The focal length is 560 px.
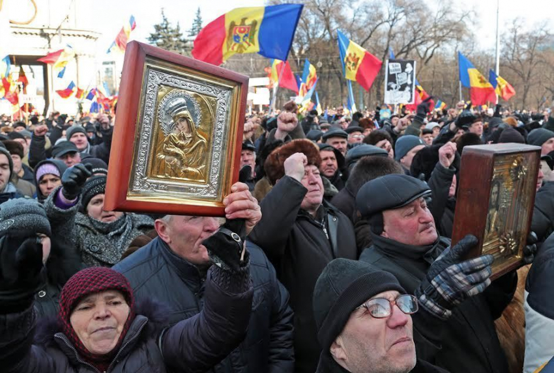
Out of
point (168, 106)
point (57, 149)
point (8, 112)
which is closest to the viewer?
point (168, 106)

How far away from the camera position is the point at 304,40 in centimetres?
3744

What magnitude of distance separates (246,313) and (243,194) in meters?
0.46

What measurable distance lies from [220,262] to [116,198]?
431mm

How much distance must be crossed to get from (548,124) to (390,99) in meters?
5.12

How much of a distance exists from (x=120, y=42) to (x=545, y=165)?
13.3 m

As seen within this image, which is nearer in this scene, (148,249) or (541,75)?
(148,249)

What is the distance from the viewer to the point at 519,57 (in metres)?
40.0

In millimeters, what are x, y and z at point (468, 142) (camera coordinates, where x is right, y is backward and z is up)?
(2035, -5887, 470)

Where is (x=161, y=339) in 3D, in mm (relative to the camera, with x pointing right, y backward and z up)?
(-442, -2121, -585)

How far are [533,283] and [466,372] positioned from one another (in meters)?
0.49

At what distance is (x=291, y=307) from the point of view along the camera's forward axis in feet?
10.5

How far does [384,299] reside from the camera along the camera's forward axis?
2.00 m

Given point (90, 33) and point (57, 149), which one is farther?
point (90, 33)

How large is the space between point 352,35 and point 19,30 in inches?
877

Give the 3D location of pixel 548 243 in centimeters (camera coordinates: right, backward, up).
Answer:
(118, -242, -25)

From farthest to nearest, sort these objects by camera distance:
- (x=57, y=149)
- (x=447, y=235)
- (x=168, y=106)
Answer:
(x=57, y=149)
(x=447, y=235)
(x=168, y=106)

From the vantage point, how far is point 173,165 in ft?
6.07

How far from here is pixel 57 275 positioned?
277 centimetres

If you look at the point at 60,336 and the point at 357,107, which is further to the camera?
the point at 357,107

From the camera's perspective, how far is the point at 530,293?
91.5 inches

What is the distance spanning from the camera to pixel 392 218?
2.84 metres

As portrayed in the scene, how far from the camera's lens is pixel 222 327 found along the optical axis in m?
2.01
